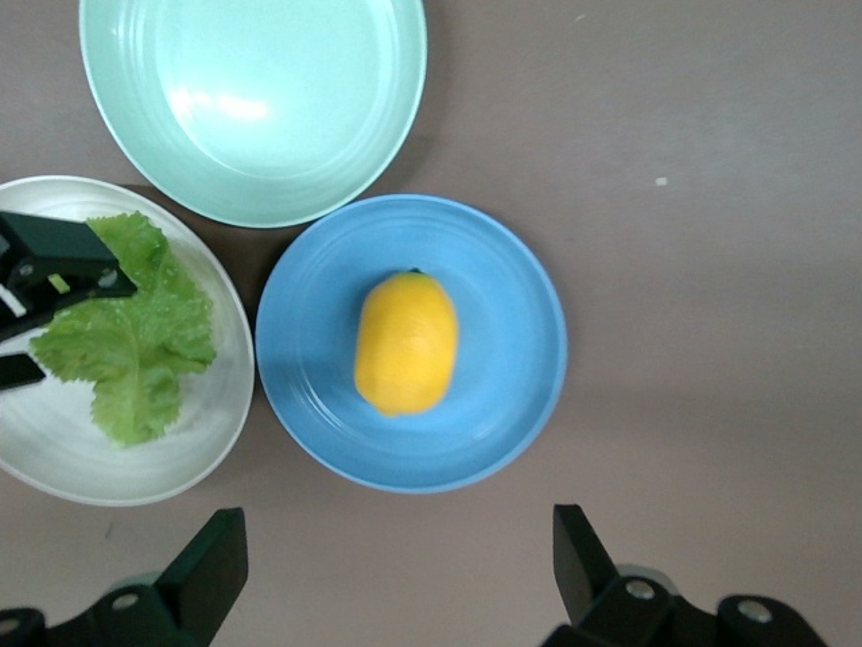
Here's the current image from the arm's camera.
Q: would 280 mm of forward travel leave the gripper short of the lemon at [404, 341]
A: Nope.
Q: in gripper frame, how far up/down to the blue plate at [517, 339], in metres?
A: The TCP, moving up or down in the end effector's frame to center on the blue plate at [517, 339], needs to go 0.030 m up.
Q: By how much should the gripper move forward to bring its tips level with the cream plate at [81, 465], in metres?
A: 0.199 m from the fingertips.
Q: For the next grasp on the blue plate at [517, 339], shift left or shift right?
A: That's right.
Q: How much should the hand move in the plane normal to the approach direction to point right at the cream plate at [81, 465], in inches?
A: Move 9.4 in to the left and 2.5 in down.
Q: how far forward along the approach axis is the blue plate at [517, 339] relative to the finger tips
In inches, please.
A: 7.1 in.
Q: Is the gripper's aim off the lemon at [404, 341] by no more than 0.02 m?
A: Nope.
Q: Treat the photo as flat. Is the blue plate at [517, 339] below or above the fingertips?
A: In the photo, the blue plate at [517, 339] is above the fingertips.
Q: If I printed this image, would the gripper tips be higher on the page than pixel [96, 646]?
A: Yep.
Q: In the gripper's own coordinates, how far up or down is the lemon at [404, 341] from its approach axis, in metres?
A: The up/down move of the end effector in its own frame that lines it up with the lemon at [404, 341] is 0.036 m up.
